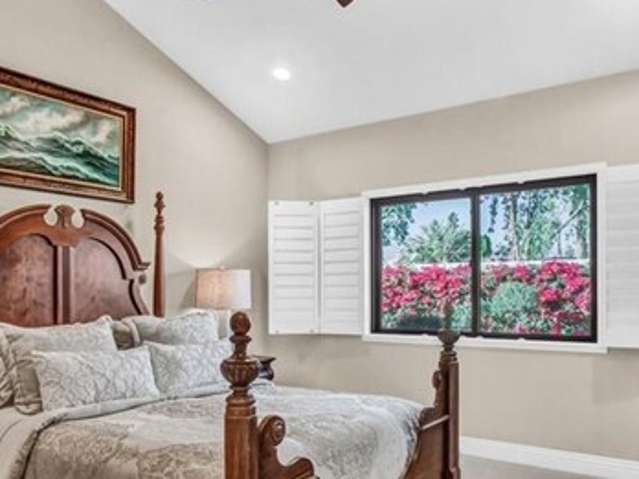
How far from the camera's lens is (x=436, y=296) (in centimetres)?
488

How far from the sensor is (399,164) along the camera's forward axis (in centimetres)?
505

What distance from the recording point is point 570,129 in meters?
4.34

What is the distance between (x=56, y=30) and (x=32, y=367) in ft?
7.87

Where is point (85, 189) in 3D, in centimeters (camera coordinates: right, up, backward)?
(-162, 34, -404)

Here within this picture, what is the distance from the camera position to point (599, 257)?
4.12 m

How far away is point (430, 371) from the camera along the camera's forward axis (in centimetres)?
472

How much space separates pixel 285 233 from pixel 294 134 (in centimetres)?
96

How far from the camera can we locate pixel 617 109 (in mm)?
4187

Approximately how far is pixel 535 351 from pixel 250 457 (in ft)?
10.3

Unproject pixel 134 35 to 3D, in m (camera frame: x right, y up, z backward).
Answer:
(-1.39, 1.52, -4.51)

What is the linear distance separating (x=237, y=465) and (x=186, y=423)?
0.79 metres

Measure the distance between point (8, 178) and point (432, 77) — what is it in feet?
9.98

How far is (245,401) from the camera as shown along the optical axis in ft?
5.72

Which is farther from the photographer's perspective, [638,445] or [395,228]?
[395,228]

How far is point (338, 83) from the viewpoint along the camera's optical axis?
15.8 ft

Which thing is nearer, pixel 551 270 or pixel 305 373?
pixel 551 270

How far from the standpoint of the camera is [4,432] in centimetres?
250

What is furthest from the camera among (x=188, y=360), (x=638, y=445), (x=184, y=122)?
(x=184, y=122)

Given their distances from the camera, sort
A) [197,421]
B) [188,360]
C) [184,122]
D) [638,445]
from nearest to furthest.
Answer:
[197,421] → [188,360] → [638,445] → [184,122]

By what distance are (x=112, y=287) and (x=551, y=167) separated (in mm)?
3239

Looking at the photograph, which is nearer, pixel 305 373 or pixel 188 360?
pixel 188 360

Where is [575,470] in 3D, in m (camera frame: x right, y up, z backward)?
(1.78, -1.62, -4.06)
